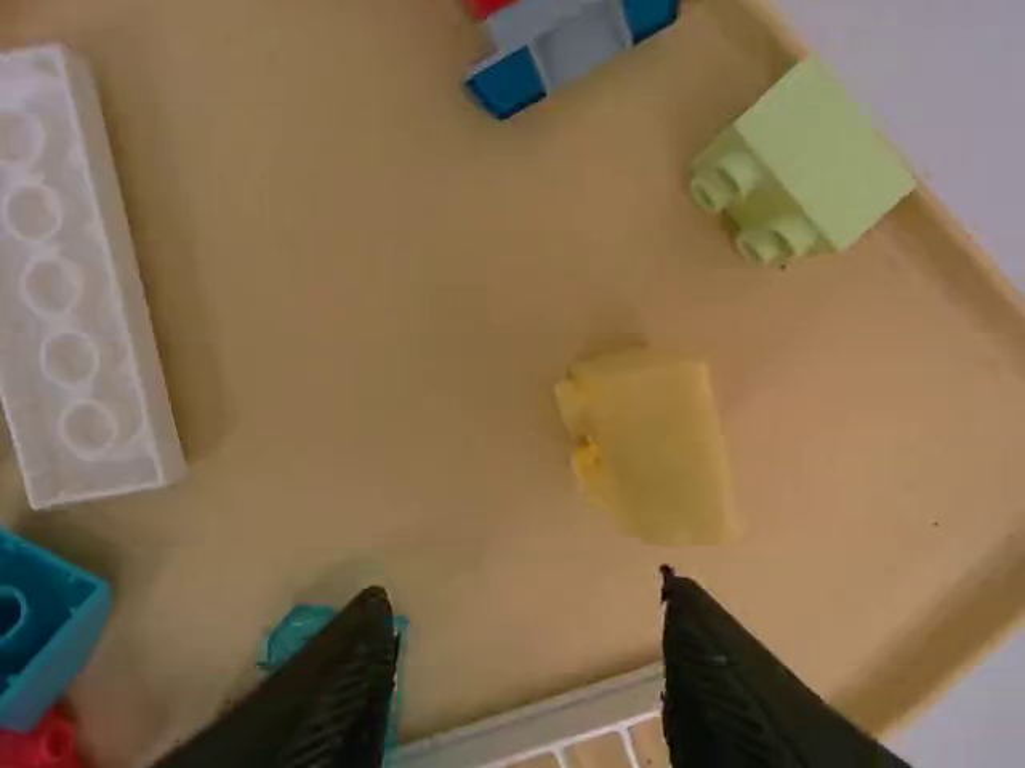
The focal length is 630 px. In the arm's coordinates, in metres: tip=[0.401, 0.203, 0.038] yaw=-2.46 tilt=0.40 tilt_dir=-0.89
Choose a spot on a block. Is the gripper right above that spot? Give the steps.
Block: pixel (803, 172)
Going straight down, the gripper lands at: (529, 515)
Error right in the picture ≈ 0.052 m
Error up in the picture ≈ 0.074 m
Picture right, in the arm's axes = (cos(yaw), sin(yaw)) = (cos(-2.46), sin(-2.46)) = (-0.777, -0.630)
Picture up, in the arm's axes = (-sin(yaw), cos(yaw)) = (0.630, -0.777)
Move = error right * picture right + error up * picture up = 0.052 * (-0.777, -0.630) + 0.074 * (0.630, -0.777) = (0.006, -0.090) m
New position = tip + move = (0.401, 0.203) + (0.006, -0.090) = (0.407, 0.113) m
Distance to move = sqrt(0.006^2 + (-0.090)^2) = 0.090 m
Lined up (within 0.02 m)? 0.090 >= 0.02, so no
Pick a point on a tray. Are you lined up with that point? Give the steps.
Tray: pixel (378, 264)
Going straight down, the gripper lands at: (529, 515)
Error right in the picture ≈ -0.036 m
Error up in the picture ≈ 0.061 m
Picture right, in the arm's axes = (cos(yaw), sin(yaw)) = (cos(-2.46), sin(-2.46)) = (-0.777, -0.630)
Picture up, in the arm's axes = (-sin(yaw), cos(yaw)) = (0.630, -0.777)
Move = error right * picture right + error up * picture up = -0.036 * (-0.777, -0.630) + 0.061 * (0.630, -0.777) = (0.066, -0.025) m
New position = tip + move = (0.401, 0.203) + (0.066, -0.025) = (0.467, 0.178) m
Distance to move = sqrt(0.066^2 + (-0.025)^2) = 0.071 m
Lined up (within 0.02 m)? 0.071 >= 0.02, so no
